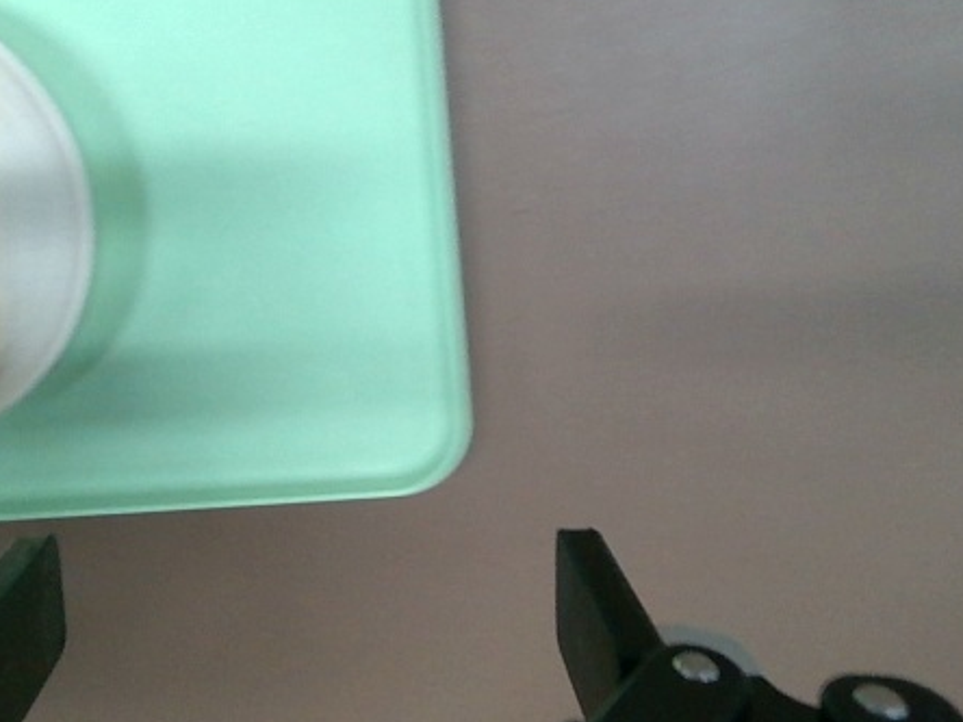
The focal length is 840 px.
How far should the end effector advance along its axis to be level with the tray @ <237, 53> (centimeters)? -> 21.5
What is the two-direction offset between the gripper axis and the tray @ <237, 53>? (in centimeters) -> 4.2 to the left, 11.7 up
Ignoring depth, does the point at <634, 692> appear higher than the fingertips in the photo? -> no
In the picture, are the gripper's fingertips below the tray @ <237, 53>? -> yes
